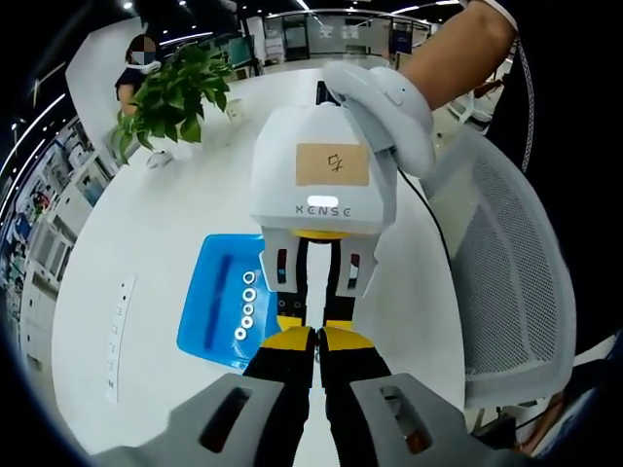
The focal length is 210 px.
Q: What's the range from the camera to the spot at (219, 250)? Report lengths in inches. No need to be exact. Spell it out.
A: eleven inches
Q: At what distance from the camera does the spot at (385, 125) appear? Report lengths in inches. No need to be exact. Spell it out.
A: three inches
Q: How far does the spot at (169, 101) sit from the spot at (486, 194)? Report lengths in inches. No need to be exact. Spell it out.
A: twenty-six inches
